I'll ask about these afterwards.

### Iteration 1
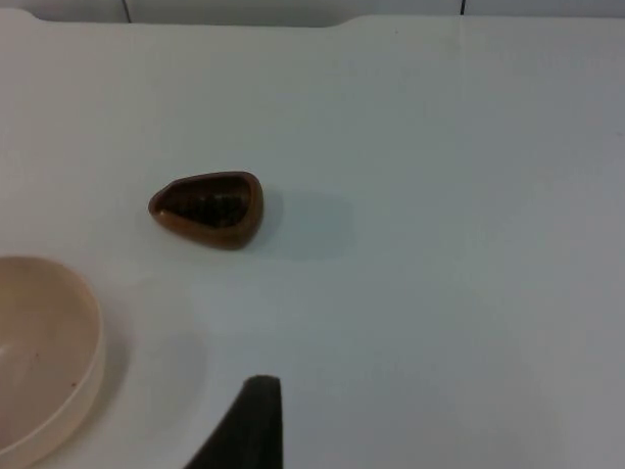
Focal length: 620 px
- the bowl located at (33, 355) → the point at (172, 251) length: 12.7 centimeters
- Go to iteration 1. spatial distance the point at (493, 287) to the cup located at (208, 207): 23.6 centimeters
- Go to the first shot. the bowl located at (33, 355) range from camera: 44.3 centimeters

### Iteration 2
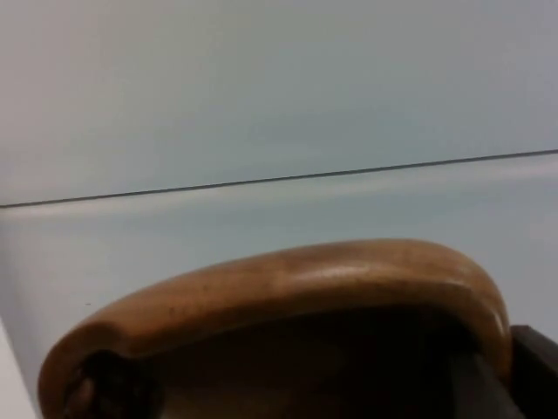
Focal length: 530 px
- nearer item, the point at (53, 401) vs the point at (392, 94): The point at (53, 401)
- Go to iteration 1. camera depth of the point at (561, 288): 47.0 centimeters
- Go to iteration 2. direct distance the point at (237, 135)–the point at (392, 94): 14.2 centimeters
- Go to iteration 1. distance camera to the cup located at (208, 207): 51.8 centimeters
